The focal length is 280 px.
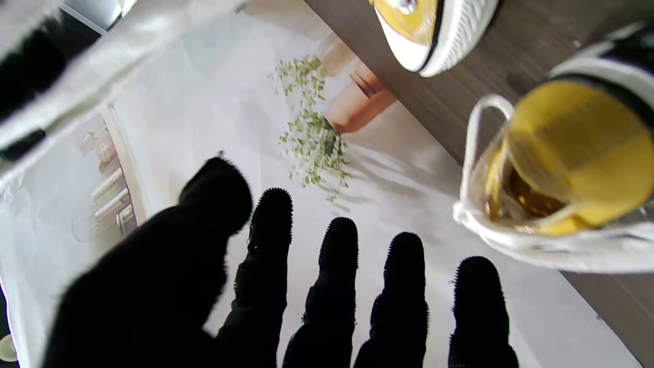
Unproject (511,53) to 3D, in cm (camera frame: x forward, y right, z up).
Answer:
(16.3, 11.5, 8.5)

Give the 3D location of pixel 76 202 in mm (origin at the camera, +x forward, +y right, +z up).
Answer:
(686, -595, -8)

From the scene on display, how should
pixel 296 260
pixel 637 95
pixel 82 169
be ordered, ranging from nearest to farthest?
pixel 637 95 < pixel 296 260 < pixel 82 169

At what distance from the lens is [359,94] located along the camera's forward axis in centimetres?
45.3

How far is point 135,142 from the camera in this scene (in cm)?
64.4

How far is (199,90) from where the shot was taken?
0.595m

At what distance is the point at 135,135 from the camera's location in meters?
0.647

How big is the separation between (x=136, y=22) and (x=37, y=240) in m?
0.617

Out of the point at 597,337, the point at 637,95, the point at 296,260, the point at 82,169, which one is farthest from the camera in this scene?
the point at 82,169

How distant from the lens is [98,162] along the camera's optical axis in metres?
0.680

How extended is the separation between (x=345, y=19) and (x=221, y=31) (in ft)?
1.064

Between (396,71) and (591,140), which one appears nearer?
(591,140)

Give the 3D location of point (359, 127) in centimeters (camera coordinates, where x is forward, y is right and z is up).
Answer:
(44.6, 6.9, 11.4)

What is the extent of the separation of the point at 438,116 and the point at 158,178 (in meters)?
0.558

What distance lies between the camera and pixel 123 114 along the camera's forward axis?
67.4 cm

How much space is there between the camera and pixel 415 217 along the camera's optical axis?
387mm

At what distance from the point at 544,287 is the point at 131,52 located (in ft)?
3.053

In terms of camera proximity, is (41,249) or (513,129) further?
(41,249)

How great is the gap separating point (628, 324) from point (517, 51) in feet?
0.875

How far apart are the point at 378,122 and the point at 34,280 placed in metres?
0.914

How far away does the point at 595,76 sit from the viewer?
0.091m

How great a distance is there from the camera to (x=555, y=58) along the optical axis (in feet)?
0.452

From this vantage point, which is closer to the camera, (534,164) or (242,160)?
(534,164)
